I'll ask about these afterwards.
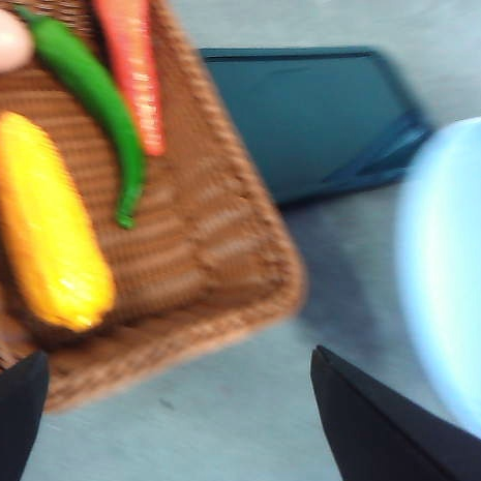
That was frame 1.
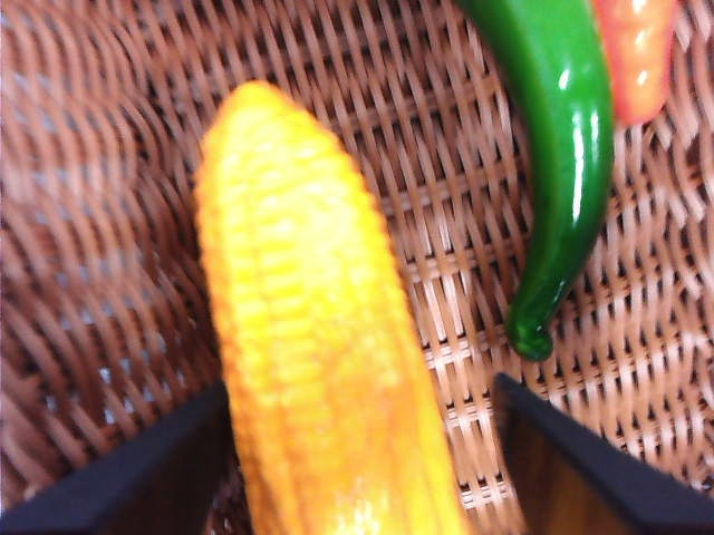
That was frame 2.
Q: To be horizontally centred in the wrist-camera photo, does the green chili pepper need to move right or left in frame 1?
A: right
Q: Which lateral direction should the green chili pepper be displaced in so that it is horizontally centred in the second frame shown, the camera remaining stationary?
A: left
